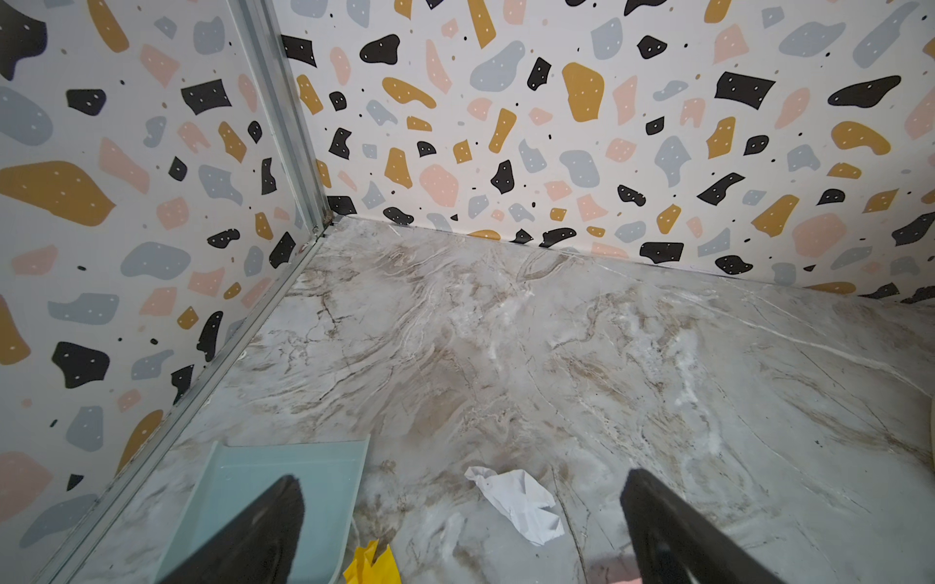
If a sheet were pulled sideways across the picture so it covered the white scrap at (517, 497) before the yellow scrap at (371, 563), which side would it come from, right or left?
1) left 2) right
2

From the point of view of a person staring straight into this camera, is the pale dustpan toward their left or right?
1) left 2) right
2

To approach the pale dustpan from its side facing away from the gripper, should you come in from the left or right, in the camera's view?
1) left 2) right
1

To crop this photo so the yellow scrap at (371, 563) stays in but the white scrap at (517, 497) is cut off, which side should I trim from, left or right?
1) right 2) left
1

